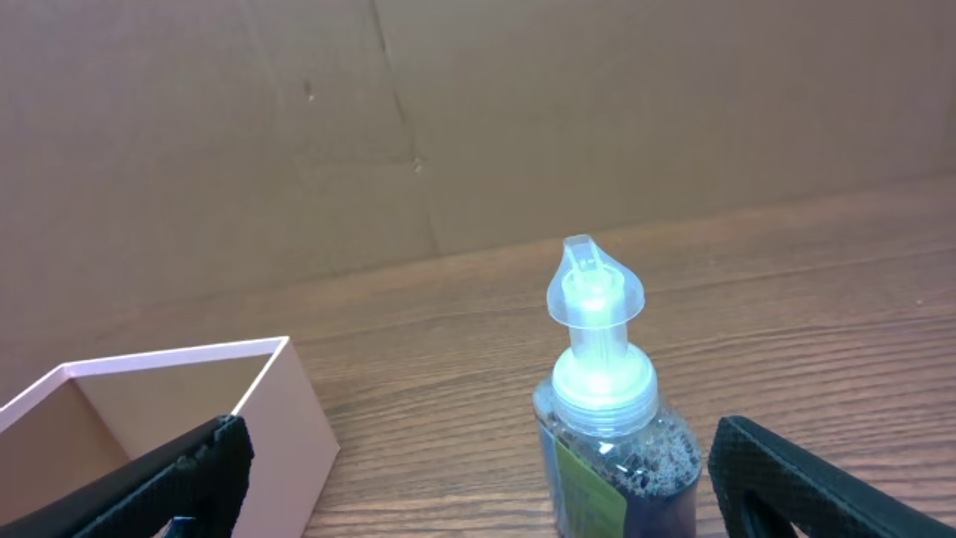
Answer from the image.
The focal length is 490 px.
### If the camera were level and pointing due north, would the box at column 111, row 405 be toward the west or east?
west

### Which half, bottom or top, does the box at column 111, row 405 occupy after the frame is given a three-quarter turn clockwise?
bottom

